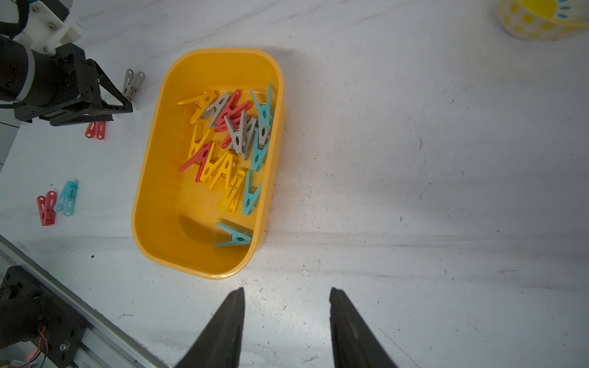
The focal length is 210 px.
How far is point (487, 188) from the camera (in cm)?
22.5
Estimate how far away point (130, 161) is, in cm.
34.4
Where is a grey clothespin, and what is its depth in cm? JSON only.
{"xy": [131, 82], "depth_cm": 36.5}
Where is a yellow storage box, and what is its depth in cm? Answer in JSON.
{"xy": [168, 222], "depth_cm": 29.2}
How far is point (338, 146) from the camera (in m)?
0.268
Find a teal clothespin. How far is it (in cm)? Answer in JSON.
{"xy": [67, 197], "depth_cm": 35.7}
